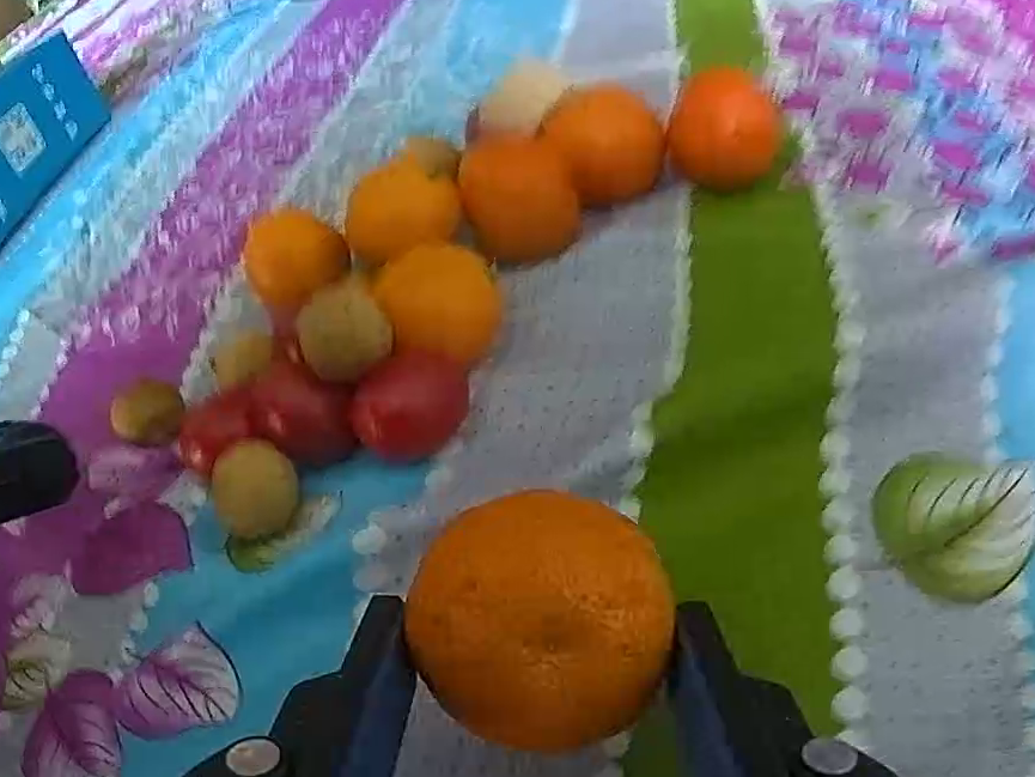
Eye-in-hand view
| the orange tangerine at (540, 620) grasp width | 0.041 metres |
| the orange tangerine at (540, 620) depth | 0.101 metres |
